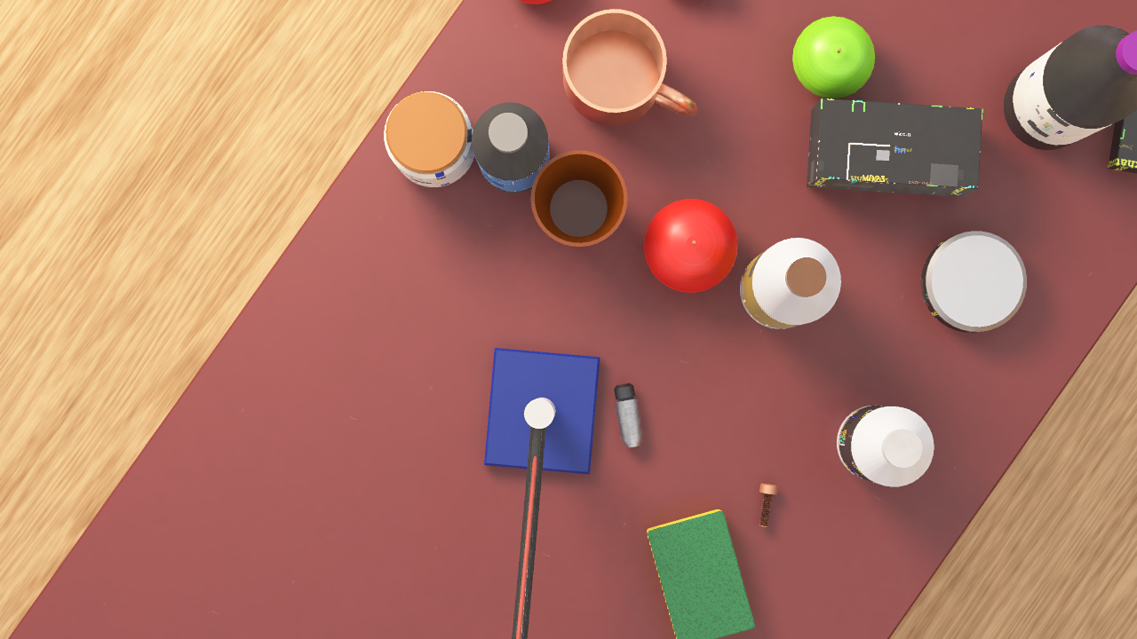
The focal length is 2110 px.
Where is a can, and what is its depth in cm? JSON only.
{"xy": [974, 281], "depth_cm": 176.7}
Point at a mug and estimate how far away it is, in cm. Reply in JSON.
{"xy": [618, 69], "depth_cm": 180.4}
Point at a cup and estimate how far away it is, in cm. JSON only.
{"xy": [579, 198], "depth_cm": 180.0}
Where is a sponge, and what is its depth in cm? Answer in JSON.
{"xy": [701, 577], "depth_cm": 176.3}
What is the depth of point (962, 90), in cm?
180.7
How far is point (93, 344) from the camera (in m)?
2.421
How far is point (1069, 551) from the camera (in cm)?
241.3
